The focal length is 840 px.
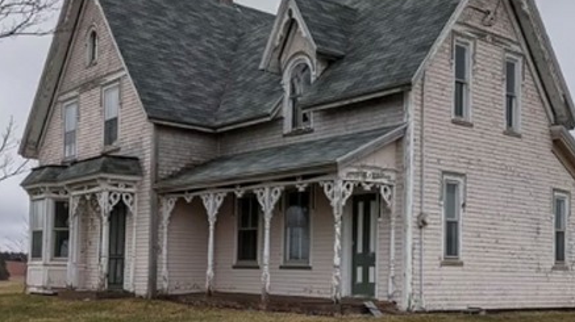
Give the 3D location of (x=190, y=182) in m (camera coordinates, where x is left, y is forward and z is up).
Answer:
(1.91, 16.51, -0.41)

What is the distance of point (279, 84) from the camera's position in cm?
1784

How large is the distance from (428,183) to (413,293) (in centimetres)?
189

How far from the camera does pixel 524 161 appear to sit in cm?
1630

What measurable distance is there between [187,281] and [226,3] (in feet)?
28.2

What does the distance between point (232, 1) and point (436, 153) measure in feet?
34.8

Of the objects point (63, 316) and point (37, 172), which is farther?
point (37, 172)

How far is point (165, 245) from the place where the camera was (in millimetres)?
17480

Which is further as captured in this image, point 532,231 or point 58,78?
point 58,78

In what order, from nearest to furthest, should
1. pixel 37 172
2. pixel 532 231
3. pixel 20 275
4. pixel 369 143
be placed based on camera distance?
pixel 369 143, pixel 532 231, pixel 37 172, pixel 20 275

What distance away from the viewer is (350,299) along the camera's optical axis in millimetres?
14517

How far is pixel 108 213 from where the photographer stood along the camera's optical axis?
17.9 meters

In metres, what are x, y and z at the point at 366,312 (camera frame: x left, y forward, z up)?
(-1.28, 13.63, -2.44)

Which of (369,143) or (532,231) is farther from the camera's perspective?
(532,231)

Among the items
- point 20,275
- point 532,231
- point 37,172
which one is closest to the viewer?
point 532,231

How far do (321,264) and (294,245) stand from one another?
0.97 metres

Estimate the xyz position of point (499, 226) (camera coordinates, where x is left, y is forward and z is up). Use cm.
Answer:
(-393, 1556, -122)

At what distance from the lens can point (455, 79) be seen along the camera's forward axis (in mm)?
14992

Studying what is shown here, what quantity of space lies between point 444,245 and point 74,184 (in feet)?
28.3

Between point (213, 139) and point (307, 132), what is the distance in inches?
133

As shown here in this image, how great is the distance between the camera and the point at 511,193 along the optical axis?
15.9m

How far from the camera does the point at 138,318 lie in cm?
1372

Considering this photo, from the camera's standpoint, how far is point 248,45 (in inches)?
840
